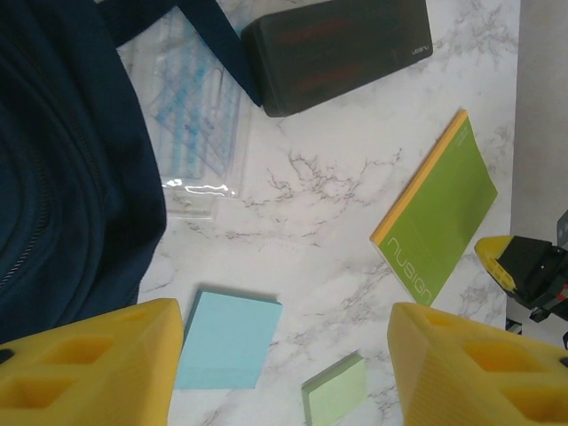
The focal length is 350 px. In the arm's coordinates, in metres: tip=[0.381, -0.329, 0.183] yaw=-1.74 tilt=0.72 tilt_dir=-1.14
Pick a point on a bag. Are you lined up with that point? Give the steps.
Bag: at (83, 210)
Where the gripper would land if lowered straight down: (141, 230)
Offset right in the image ≈ -0.040 m
Offset up in the image ≈ 0.025 m
Image right, in the arm's axes = (cos(yaw), sin(yaw)) = (cos(-1.74), sin(-1.74)) = (-0.168, -0.986)
Image up, in the arm's axes = (-sin(yaw), cos(yaw)) = (0.986, -0.168)
Move = offset right × image right + offset up × image up = -0.040 × (-0.168, -0.986) + 0.025 × (0.986, -0.168) = (0.031, 0.035) m
Target = tip + move = (0.381, -0.329) + (0.031, 0.035) = (0.412, -0.294) m
Distance to move = √(0.031² + 0.035²) = 0.047 m
Lined up (within 0.02 m)? 0.047 ≥ 0.02, so no
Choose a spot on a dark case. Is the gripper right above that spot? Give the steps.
Dark case: at (312, 53)
Where the gripper would land if lowered straight down: (141, 230)
Offset right in the image ≈ 0.118 m
Offset up in the image ≈ 0.126 m
Image right, in the arm's axes = (cos(yaw), sin(yaw)) = (cos(-1.74), sin(-1.74)) = (-0.168, -0.986)
Image up, in the arm's axes = (-sin(yaw), cos(yaw)) = (0.986, -0.168)
Move = offset right × image right + offset up × image up = 0.118 × (-0.168, -0.986) + 0.126 × (0.986, -0.168) = (0.104, -0.138) m
Target = tip + move = (0.381, -0.329) + (0.104, -0.138) = (0.485, -0.467) m
Distance to move = √(0.104² + (-0.138)²) = 0.173 m
Lined up (within 0.02 m)? 0.173 ≥ 0.02, so no
